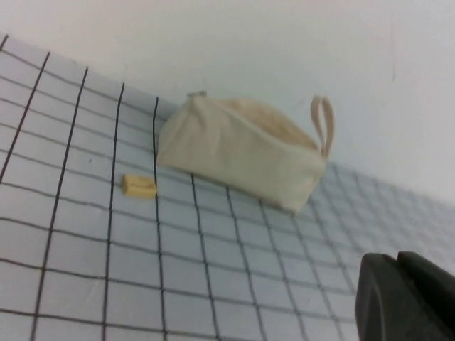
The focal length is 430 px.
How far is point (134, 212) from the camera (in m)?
0.421
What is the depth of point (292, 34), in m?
0.584
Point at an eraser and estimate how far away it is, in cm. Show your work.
Pixel: (136, 186)
Endpoints: (122, 184), (155, 188)
Size in the image = sqrt((155 - 122)^2 + (188 - 184)^2) = 33 px
Physical size: about 3.4 cm
Distance from the camera = focal length * physical size / size in the image = 430 * 3.4 / 33 = 44.3 cm
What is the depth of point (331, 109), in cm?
52.3
